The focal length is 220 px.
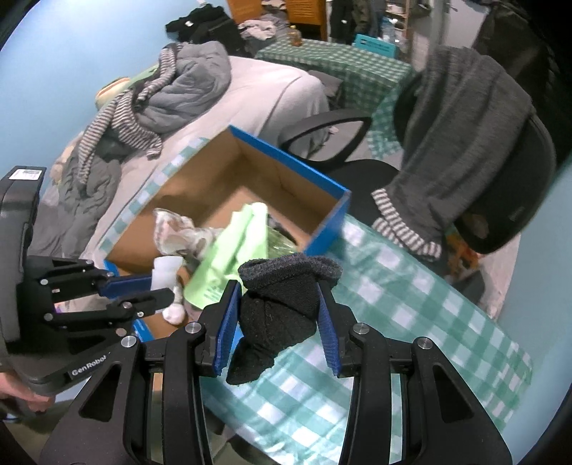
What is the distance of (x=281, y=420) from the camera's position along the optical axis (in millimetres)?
241

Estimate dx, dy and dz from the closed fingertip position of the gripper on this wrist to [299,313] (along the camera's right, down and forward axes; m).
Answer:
(0.010, 0.003, -0.028)

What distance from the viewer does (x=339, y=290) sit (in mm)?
305

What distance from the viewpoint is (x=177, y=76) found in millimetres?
848

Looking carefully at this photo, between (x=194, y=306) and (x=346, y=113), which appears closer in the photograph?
(x=194, y=306)

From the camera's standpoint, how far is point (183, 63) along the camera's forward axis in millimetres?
815

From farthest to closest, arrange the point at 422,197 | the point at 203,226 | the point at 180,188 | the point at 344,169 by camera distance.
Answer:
the point at 344,169
the point at 422,197
the point at 203,226
the point at 180,188

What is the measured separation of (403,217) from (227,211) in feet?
1.50

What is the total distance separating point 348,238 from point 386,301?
0.378 ft

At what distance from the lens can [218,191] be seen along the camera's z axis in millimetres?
404

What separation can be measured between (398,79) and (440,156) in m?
0.98

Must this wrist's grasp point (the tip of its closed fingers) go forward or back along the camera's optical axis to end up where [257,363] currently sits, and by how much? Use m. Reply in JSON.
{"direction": "back", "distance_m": 0.026}

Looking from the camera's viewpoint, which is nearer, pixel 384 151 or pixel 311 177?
pixel 311 177

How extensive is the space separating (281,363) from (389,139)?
1.45 metres

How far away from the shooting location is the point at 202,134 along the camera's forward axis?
88.1 cm

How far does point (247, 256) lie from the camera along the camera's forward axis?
28.3cm

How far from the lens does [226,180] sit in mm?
400

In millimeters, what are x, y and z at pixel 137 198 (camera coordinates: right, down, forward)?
(-331, -80, 449)

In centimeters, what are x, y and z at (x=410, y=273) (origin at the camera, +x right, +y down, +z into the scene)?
(20.4, 6.3, 29.0)

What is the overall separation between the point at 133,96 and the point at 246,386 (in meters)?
1.21

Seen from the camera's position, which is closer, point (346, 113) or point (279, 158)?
point (279, 158)

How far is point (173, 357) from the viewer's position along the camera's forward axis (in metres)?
0.06

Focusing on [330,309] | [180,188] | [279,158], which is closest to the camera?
[330,309]

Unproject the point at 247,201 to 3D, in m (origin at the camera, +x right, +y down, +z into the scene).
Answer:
(-0.053, -0.054, 0.392)

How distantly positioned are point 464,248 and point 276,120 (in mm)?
972

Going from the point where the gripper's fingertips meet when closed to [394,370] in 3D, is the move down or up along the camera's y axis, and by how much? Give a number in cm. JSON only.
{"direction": "down", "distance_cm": 1.7}

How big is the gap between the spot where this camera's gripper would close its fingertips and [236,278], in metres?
0.17
